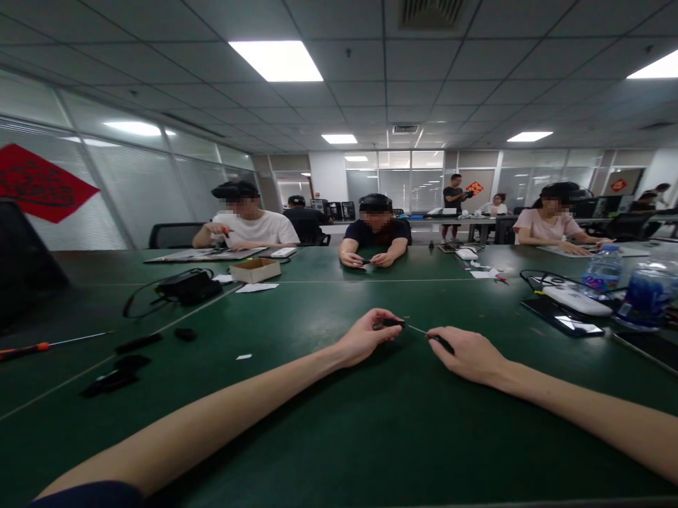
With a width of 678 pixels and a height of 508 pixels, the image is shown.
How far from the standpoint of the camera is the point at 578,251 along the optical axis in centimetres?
84.2

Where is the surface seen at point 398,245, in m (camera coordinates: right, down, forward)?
(0.298, -0.060, 1.062)

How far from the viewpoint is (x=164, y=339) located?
54.4 centimetres

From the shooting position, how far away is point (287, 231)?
165.3 centimetres

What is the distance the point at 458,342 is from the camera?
0.300 metres

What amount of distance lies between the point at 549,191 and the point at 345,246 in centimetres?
135.8

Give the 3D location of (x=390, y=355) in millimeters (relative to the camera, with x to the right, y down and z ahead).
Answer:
(88, 234, 368)

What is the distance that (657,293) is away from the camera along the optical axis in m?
0.286

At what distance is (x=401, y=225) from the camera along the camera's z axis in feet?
4.151

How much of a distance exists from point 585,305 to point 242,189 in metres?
1.733

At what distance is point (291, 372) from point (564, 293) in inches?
25.75

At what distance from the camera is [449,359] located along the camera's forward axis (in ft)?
0.987

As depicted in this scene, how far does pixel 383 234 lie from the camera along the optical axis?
4.091 ft

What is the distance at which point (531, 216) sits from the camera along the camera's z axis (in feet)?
3.891

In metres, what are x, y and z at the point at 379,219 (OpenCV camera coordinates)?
(0.231, -0.261, 1.225)
